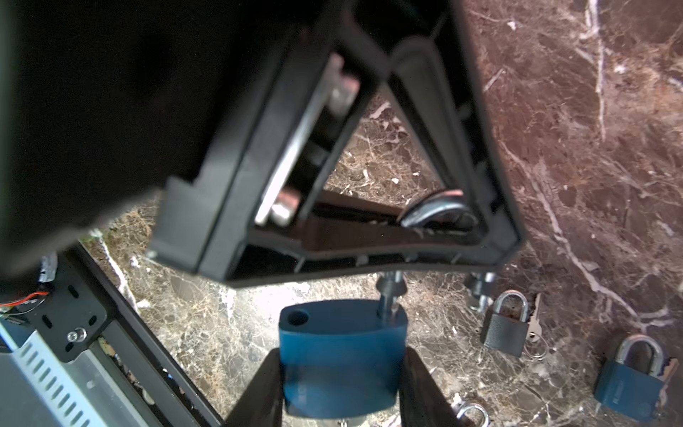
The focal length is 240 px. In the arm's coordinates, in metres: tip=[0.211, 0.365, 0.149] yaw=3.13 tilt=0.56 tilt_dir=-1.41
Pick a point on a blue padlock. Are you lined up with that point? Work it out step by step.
Blue padlock: pixel (342, 347)
Going straight down, the gripper lands at: (336, 358)
Error right in the image ≈ 0.005 m
Error up in the image ≈ 0.011 m
Image right, in the arm's axes = (cos(yaw), sin(yaw)) = (cos(3.13), sin(3.13)) = (-1.000, 0.012)
Image up, in the arm's axes = (-sin(yaw), cos(yaw)) = (-0.012, -1.000)
Move = error right · image right + error up · image up = 0.005 · (-1.000, 0.012) + 0.011 · (-0.012, -1.000) = (-0.005, -0.011) m
Goal = tip + move = (0.211, 0.365) + (-0.005, -0.011) = (0.206, 0.354) m
Distance to move = √((-0.005)² + (-0.011)²) = 0.012 m
Lined up (within 0.02 m)? 0.012 < 0.02, so yes
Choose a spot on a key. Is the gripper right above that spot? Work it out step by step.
Key: pixel (534, 331)
Going straight down, the gripper lands at: (336, 358)
Error right in the image ≈ 0.162 m
Error up in the image ≈ -0.031 m, ignoring height (the point only appears above the landing spot because of the viewpoint)
Image right, in the arm's axes = (cos(yaw), sin(yaw)) = (cos(3.13), sin(3.13)) = (-1.000, 0.012)
Image up, in the arm's axes = (-sin(yaw), cos(yaw)) = (-0.012, -1.000)
Move = error right · image right + error up · image up = 0.162 · (-1.000, 0.012) + (-0.031) · (-0.012, -1.000) = (-0.162, 0.033) m
Goal = tip + move = (0.211, 0.365) + (-0.162, 0.033) = (0.049, 0.398) m
Distance to move = √((-0.162)² + 0.033²) = 0.165 m
Lined up (within 0.02 m)? 0.165 ≥ 0.02, so no
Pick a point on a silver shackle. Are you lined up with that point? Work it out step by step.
Silver shackle: pixel (511, 292)
Going straight down, the gripper lands at: (336, 358)
Error right in the image ≈ 0.140 m
Error up in the image ≈ 0.002 m
Image right, in the arm's axes = (cos(yaw), sin(yaw)) = (cos(3.13), sin(3.13)) = (-1.000, 0.012)
Image up, in the arm's axes = (-sin(yaw), cos(yaw)) = (-0.012, -1.000)
Move = error right · image right + error up · image up = 0.140 · (-1.000, 0.012) + 0.002 · (-0.012, -1.000) = (-0.140, 0.000) m
Goal = tip + move = (0.211, 0.365) + (-0.140, 0.000) = (0.071, 0.365) m
Distance to move = √((-0.140)² + 0.000²) = 0.140 m
Lined up (within 0.02 m)? 0.140 ≥ 0.02, so no
